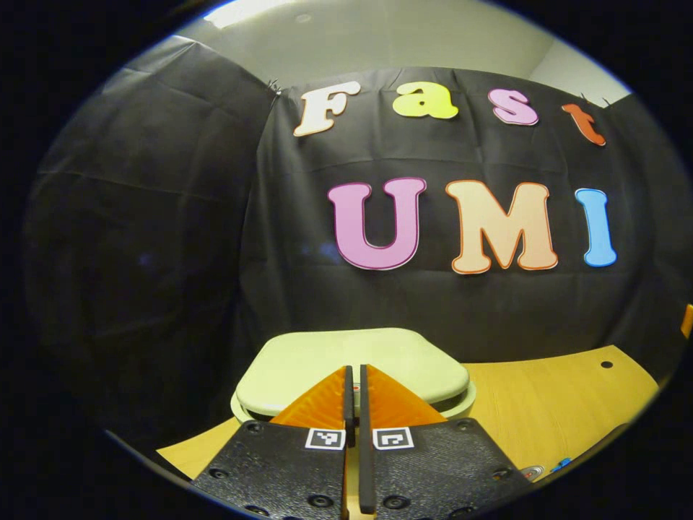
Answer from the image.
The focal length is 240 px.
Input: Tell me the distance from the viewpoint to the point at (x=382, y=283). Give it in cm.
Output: 65.7 centimetres
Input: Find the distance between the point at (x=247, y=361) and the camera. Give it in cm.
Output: 81.0 centimetres
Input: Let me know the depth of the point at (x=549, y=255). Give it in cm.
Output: 46.0 centimetres
